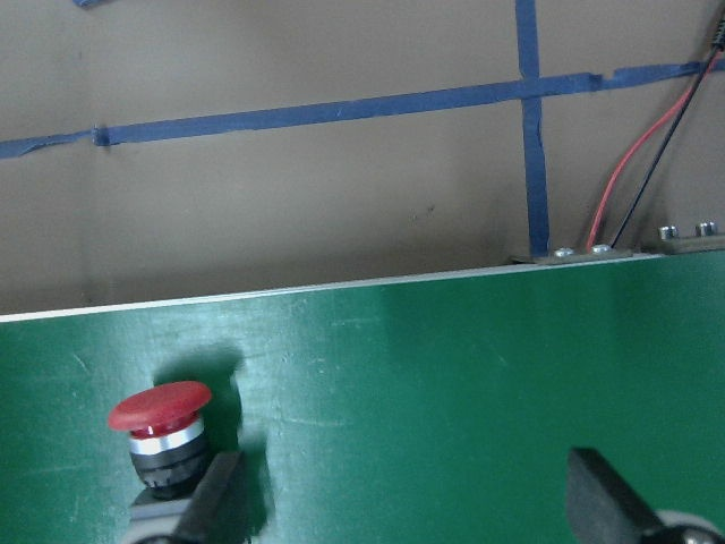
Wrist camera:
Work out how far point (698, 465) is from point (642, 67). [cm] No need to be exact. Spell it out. nineteen centimetres
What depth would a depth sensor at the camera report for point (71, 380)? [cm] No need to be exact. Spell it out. twenty-four centimetres
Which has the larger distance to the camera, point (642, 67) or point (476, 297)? point (642, 67)
